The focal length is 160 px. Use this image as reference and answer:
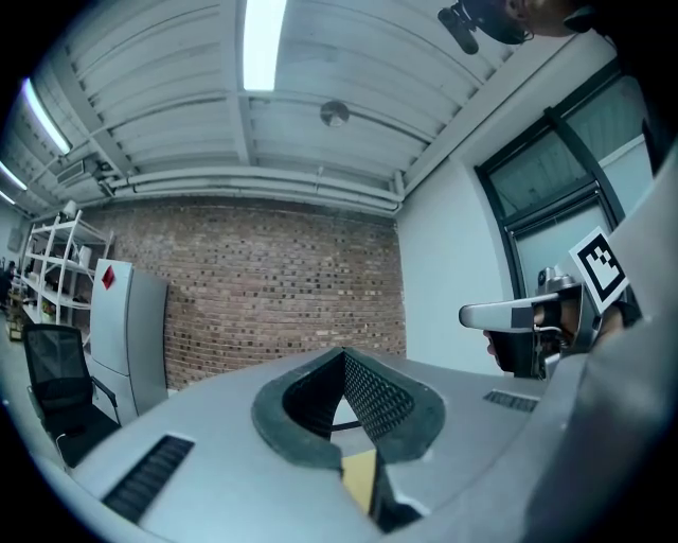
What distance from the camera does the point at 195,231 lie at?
4.291ft

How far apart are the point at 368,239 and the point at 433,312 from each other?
109.9 centimetres

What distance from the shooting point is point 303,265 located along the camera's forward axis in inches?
62.72

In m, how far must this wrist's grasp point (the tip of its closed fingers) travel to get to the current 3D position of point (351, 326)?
1.583

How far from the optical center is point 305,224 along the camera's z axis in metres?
1.709

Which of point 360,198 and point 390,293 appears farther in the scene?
point 390,293

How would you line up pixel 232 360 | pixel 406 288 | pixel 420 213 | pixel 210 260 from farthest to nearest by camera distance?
pixel 406 288 → pixel 420 213 → pixel 210 260 → pixel 232 360

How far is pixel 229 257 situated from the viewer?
138.0cm

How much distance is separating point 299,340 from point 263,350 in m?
0.346

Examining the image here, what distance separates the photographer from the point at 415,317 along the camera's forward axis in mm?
1643

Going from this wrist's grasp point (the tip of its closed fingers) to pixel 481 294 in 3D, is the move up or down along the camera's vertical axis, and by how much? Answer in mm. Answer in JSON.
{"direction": "down", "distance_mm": 132}

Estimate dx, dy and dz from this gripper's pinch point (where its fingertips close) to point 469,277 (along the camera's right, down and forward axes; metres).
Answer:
(1.017, 0.008, 0.973)

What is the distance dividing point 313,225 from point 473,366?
201.2 cm

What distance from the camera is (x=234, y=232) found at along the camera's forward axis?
56.93 inches

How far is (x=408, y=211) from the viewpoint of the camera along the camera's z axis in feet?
6.119

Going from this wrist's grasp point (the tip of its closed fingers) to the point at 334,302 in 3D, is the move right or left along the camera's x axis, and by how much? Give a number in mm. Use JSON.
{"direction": "left", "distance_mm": 84}

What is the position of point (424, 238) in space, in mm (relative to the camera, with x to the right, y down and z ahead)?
(895, -343, 1609)

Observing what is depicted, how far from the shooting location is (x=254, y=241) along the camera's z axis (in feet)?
4.903

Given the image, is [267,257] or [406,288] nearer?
[267,257]

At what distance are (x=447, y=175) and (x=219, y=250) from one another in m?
2.367

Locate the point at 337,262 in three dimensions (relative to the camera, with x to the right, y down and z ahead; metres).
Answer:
(-0.046, -0.077, 1.716)

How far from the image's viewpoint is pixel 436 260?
1.435 metres

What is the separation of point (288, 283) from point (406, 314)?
1378 mm

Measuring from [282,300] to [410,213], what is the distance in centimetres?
176.4

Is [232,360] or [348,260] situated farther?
[348,260]

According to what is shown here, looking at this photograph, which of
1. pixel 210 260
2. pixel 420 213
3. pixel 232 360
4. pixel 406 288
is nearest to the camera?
pixel 232 360

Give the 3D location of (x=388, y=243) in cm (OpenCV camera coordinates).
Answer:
(59.6, -33.7, 199.1)
